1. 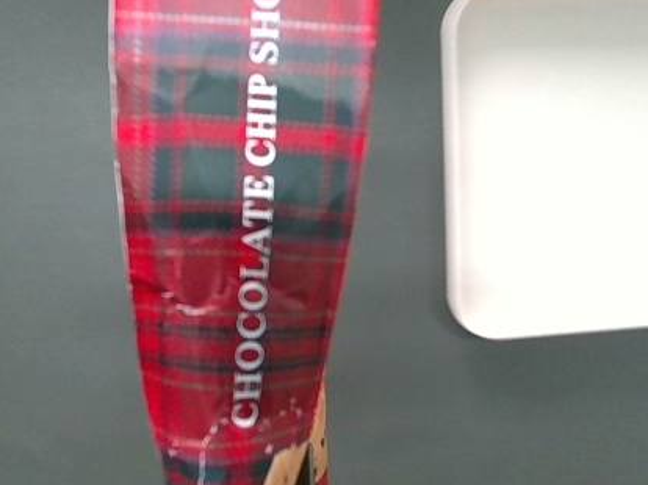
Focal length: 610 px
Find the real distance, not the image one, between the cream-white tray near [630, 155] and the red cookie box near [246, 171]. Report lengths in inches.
approx. 17.6 inches
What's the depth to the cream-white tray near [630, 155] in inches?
approx. 17.9 inches
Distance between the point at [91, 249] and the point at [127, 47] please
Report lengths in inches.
approx. 14.2 inches
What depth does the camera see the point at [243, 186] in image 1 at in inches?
approx. 3.0 inches
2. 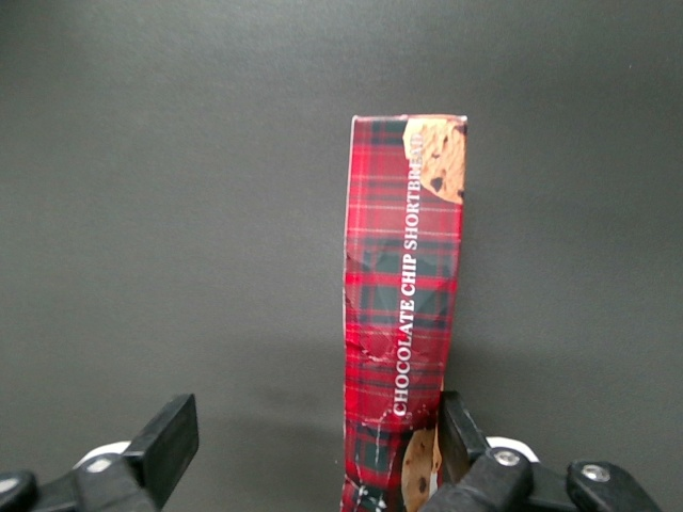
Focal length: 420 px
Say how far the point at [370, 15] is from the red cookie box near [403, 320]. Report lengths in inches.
approx. 6.6 inches
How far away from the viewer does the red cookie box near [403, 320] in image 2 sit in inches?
approx. 5.0 inches
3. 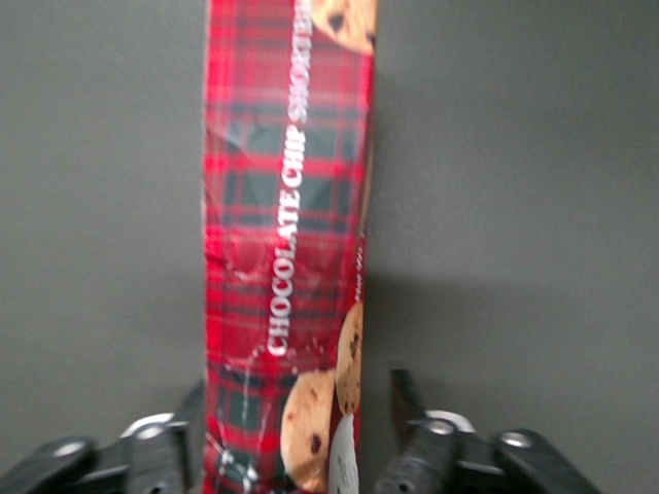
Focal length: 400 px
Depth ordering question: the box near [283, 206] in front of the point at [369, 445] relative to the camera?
yes
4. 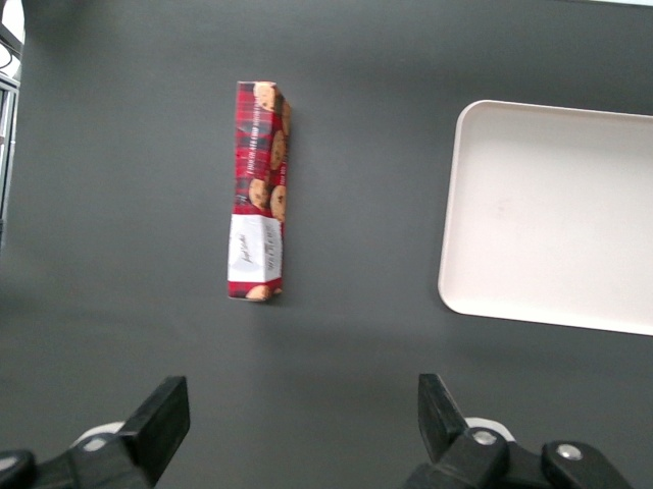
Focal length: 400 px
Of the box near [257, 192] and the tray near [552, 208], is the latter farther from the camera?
yes
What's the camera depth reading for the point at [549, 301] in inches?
approx. 18.9 inches
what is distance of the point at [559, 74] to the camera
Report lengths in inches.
approx. 18.6 inches
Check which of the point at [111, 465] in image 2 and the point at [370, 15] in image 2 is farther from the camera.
the point at [370, 15] in image 2
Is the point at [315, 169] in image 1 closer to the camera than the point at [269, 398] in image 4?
yes
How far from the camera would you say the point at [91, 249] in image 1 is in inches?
approx. 16.0 inches
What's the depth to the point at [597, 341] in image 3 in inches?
approx. 5.8 inches
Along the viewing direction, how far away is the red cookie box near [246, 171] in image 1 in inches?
approx. 3.0 inches
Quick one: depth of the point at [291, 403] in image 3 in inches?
approx. 3.4 inches
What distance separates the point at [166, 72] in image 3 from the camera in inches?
approx. 5.9 inches
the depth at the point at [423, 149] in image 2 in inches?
approx. 5.0 inches
